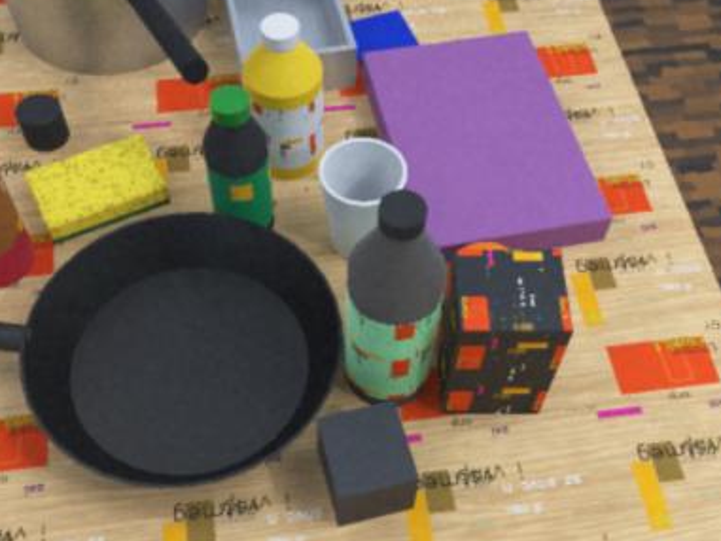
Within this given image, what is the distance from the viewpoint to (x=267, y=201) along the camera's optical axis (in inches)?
30.25

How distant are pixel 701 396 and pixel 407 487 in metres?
0.259

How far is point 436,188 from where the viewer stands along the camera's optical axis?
0.795 m

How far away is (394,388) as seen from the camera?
2.239ft

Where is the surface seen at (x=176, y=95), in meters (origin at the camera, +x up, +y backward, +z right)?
(0.167, -0.896, -0.176)

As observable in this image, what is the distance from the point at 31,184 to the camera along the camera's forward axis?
2.615 feet

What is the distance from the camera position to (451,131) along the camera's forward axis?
32.80 inches

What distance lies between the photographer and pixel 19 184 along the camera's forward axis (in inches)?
32.60

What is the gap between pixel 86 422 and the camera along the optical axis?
691 mm

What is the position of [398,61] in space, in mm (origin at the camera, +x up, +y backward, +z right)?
(196, -883, 36)

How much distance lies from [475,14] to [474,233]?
312 mm

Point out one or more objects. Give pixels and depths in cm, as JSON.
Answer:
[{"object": "pan", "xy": [156, 347], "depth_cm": 73.0}, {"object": "cylinder", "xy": [42, 122], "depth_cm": 82.3}, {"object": "block", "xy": [366, 462], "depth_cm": 62.3}]

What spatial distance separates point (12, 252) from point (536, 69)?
0.497 m

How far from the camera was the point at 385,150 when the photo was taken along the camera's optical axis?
2.455 feet
